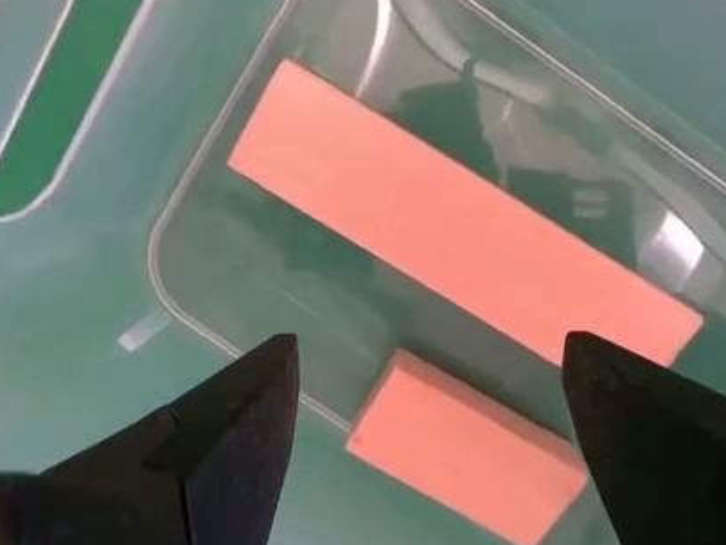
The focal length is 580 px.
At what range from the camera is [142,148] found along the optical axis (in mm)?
162

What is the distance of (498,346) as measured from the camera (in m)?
0.166

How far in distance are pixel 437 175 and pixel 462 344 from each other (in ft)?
0.178

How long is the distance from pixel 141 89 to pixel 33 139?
0.119 ft

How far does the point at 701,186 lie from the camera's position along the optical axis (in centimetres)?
14.9

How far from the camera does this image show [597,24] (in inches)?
5.56

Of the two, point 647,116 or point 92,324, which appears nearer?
point 647,116

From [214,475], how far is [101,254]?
0.124 metres

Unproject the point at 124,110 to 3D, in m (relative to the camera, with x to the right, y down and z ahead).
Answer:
(-0.066, -0.045, 0.160)

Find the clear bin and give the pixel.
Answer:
(65, 326)

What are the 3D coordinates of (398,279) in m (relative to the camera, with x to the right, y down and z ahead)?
(0.010, 0.002, 0.164)

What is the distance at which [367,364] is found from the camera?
0.564 ft

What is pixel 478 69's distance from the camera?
147 millimetres

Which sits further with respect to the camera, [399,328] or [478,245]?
[399,328]

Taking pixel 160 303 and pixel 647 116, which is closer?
pixel 647 116

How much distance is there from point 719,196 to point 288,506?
156mm

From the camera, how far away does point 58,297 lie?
0.580 ft

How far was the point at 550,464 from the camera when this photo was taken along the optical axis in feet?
0.516
